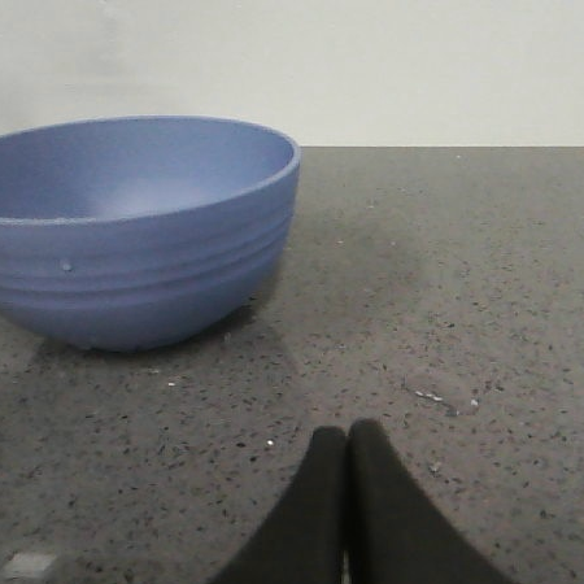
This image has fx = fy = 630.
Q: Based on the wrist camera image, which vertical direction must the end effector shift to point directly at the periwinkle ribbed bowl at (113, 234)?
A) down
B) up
B
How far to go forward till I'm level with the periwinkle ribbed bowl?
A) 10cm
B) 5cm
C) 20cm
A
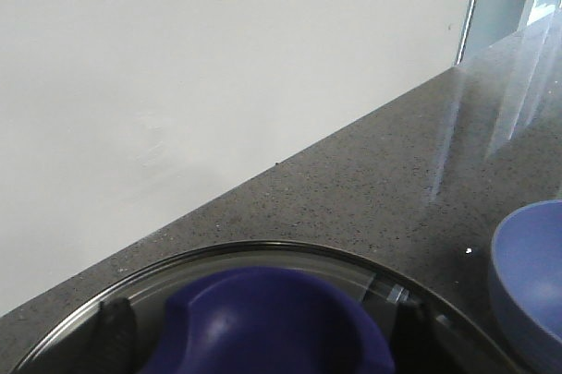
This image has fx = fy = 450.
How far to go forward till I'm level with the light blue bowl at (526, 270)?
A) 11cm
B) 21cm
B
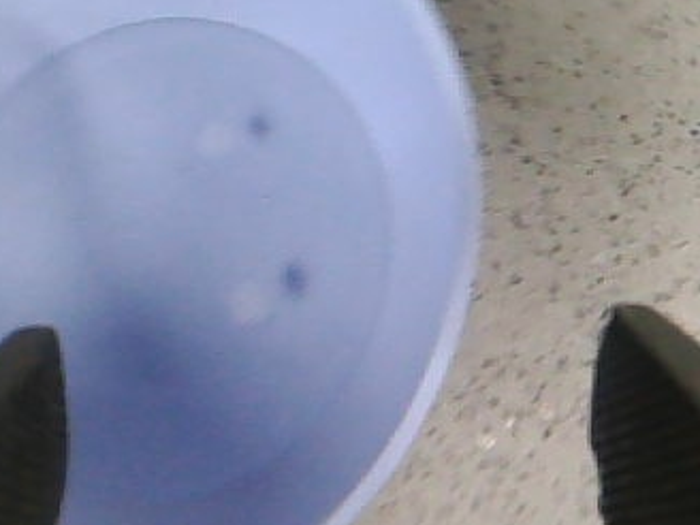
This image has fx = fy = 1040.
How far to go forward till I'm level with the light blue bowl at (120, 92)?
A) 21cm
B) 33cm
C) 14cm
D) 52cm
C
